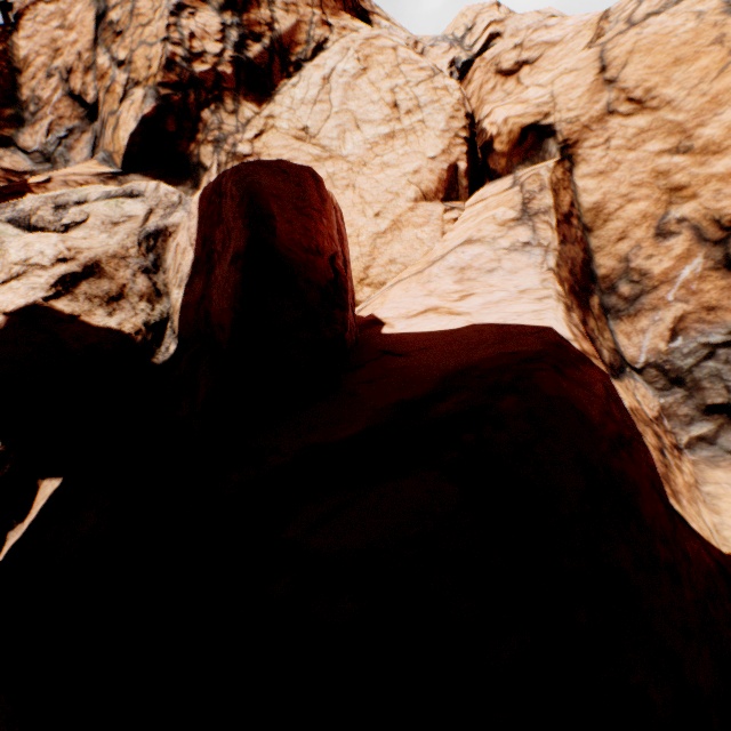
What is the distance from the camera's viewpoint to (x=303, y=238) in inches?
187

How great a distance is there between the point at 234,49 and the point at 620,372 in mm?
20774

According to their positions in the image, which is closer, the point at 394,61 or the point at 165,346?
the point at 165,346

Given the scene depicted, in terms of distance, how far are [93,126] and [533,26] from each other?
71.9ft

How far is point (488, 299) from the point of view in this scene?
8.18m

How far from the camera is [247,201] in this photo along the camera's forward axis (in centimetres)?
463

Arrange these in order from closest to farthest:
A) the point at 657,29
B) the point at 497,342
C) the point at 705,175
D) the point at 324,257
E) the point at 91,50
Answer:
the point at 324,257, the point at 497,342, the point at 705,175, the point at 657,29, the point at 91,50

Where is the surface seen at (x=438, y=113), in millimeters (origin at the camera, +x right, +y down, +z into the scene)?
(3432, -11919, 17297)

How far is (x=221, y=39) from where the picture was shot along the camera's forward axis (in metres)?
16.5

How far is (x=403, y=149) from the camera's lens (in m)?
16.4

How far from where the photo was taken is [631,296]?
12367 mm

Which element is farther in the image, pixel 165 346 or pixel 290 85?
pixel 290 85

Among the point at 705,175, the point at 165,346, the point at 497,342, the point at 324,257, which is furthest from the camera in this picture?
the point at 705,175

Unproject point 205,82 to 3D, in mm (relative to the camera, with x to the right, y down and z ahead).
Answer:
(-6898, -12151, 15711)

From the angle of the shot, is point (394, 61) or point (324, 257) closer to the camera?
point (324, 257)

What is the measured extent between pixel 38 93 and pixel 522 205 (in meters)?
23.3

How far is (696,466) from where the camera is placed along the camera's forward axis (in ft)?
33.7

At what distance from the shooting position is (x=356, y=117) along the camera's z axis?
17.4 meters

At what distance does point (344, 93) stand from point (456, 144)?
6102mm

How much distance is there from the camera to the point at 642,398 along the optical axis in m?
11.1

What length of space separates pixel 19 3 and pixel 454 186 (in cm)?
2389

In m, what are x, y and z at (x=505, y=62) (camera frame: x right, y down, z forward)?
(7.10, -15.39, 18.55)

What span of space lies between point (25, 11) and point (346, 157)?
18304 mm
